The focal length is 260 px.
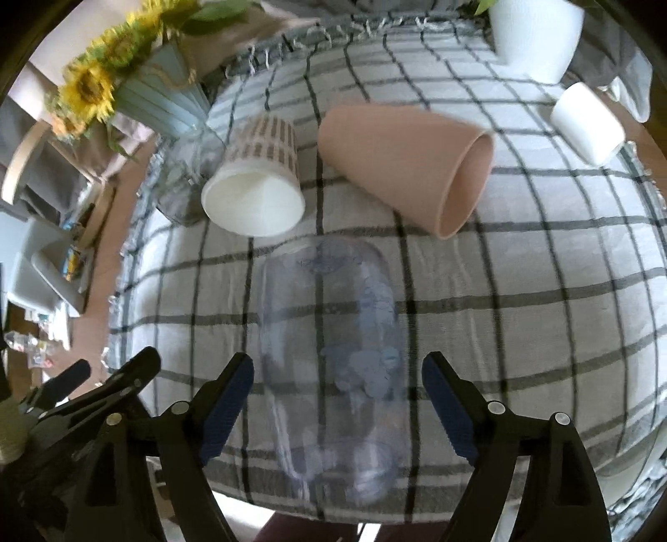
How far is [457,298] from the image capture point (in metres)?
0.15

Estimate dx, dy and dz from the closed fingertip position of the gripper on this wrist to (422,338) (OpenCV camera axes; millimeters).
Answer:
(50, -5, 19)

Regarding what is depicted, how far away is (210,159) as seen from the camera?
0.757 ft

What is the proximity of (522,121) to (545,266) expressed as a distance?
16.1 cm

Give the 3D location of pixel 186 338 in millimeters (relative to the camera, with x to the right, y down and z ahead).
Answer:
(-135, 46, 199)

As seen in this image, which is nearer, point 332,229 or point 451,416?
point 451,416

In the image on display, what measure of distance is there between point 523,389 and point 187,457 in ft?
0.57

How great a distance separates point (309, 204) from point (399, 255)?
0.277 feet

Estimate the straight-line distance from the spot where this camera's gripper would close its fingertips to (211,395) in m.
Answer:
0.07

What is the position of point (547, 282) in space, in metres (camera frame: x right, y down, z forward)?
(0.143, -0.003, 0.132)

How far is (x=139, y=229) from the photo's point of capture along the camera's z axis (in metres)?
0.28

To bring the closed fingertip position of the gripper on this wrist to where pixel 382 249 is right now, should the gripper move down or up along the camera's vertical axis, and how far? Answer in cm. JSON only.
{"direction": "up", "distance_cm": 6.2}

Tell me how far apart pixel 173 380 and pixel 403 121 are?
0.27m

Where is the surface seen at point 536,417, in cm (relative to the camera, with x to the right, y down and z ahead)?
(12.7, 8.3, 11.1)

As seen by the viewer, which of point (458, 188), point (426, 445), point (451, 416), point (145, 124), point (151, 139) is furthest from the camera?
point (151, 139)

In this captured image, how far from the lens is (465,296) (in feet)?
0.48

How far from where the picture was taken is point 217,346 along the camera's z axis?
18.8 centimetres

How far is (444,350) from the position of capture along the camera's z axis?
5.61 inches

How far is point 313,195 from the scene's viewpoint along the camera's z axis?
0.658ft

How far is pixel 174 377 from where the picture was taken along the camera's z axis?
0.19 m

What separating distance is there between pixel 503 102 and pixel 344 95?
18.2 cm

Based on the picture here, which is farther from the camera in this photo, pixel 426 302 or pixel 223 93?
pixel 223 93

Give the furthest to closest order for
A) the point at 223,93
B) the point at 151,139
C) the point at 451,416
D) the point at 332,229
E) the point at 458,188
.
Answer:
the point at 151,139 → the point at 223,93 → the point at 332,229 → the point at 458,188 → the point at 451,416

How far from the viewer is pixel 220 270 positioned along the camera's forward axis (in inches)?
8.14

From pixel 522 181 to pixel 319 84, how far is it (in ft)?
0.87

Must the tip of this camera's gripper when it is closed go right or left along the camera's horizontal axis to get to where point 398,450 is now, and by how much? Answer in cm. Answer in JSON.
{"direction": "right", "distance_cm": 3.6}

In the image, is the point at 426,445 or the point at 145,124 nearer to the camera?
the point at 426,445
